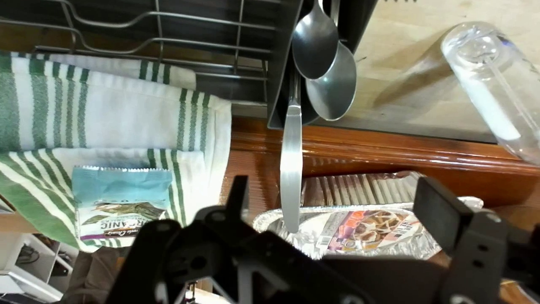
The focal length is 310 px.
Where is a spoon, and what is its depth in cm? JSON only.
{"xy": [315, 36], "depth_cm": 23.6}
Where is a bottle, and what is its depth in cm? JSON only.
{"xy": [498, 75], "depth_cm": 39.1}
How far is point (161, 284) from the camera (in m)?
0.08
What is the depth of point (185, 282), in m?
0.11
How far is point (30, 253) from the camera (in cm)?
244.2
